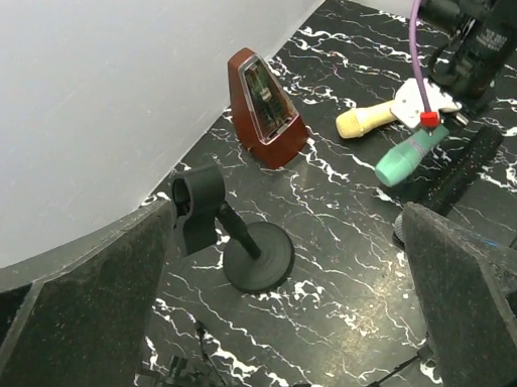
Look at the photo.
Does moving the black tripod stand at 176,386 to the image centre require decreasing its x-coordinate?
no
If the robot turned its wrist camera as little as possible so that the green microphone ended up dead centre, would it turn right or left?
right
